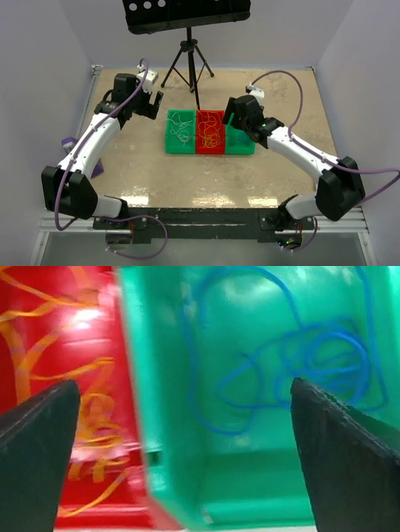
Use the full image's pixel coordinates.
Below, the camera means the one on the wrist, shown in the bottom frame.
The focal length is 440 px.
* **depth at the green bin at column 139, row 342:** 8 inches.
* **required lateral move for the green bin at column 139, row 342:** Left.
